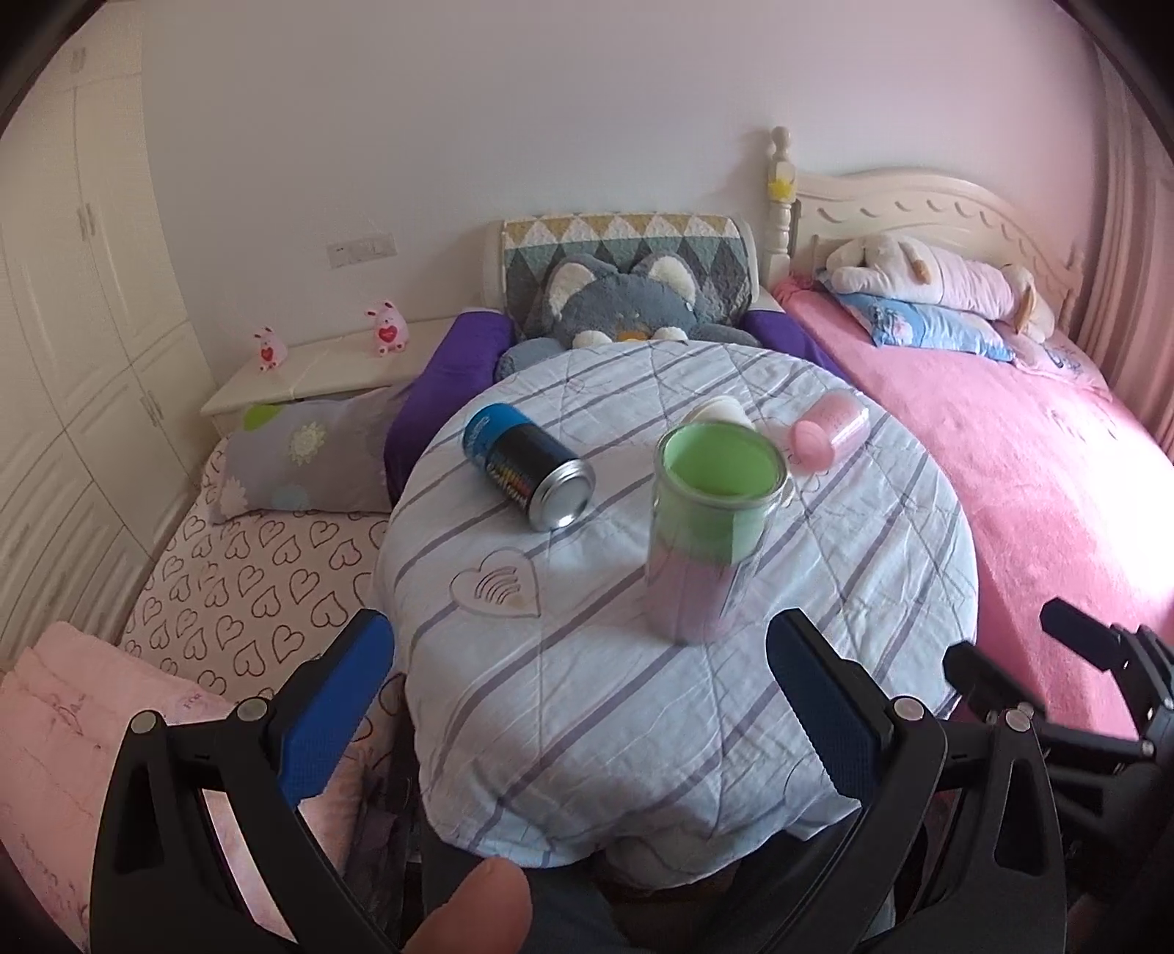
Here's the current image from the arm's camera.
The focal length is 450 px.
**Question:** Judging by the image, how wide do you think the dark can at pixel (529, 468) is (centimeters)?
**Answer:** 6.0

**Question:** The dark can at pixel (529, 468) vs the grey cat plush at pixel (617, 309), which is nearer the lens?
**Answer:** dark can

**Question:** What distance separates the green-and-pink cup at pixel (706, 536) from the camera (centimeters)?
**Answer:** 20.9

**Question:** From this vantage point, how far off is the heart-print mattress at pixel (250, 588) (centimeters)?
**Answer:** 83.7

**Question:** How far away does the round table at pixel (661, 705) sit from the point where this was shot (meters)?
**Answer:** 0.245

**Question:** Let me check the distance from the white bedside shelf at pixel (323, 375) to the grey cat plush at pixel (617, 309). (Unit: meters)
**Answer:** 0.890

